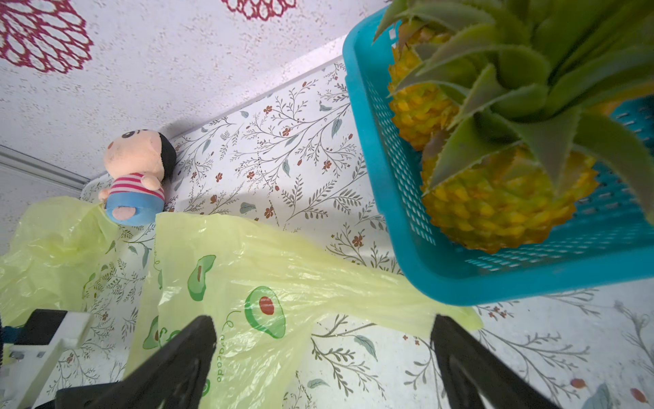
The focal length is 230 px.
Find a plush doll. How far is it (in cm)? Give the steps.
Pixel: (141, 155)
Edge pixels: (122, 224), (147, 130)
Apparent size = sqrt((147 - 122)^2 + (224 - 130)^2) = 97 px
Actual size ≈ 16.0 cm
Depth = focal length * actual size / apparent size = 230 * 16.0 / 97 = 37.9 cm
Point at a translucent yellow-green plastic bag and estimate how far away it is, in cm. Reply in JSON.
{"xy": [64, 235], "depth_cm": 38.4}
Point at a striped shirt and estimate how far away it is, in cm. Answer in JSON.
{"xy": [128, 183], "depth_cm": 39.1}
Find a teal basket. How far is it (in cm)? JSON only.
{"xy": [473, 280], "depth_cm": 13.0}
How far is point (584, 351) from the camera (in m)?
0.17
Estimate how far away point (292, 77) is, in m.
0.46
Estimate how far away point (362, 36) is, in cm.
24.4
